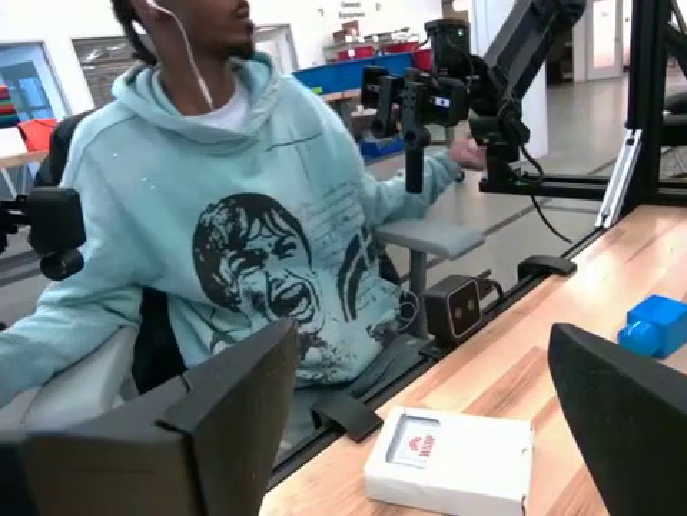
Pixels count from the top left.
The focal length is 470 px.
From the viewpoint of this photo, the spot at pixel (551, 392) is 329 mm away.
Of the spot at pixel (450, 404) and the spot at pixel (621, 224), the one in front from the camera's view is the spot at pixel (450, 404).
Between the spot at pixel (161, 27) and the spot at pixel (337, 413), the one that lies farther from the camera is the spot at pixel (161, 27).
